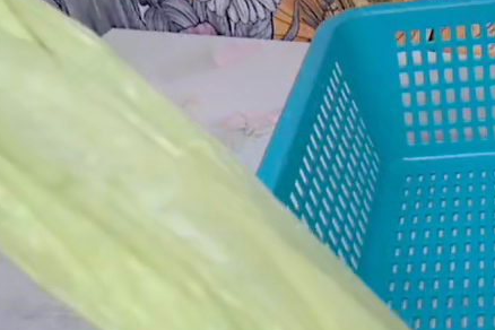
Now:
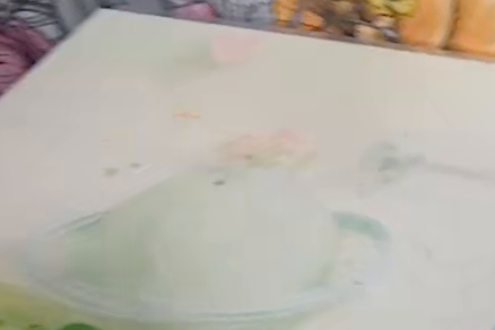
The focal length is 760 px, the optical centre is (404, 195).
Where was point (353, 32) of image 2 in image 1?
hidden
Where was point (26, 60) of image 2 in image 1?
hidden
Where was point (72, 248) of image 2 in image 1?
hidden
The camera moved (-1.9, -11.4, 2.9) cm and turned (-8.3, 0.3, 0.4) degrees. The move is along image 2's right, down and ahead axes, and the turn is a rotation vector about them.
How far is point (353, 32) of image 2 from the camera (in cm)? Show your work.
In image 1: hidden, so can't triangulate
Depth ≈ 72.6 cm
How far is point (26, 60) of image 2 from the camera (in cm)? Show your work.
In image 1: hidden, so can't triangulate
Depth ≈ 79.1 cm
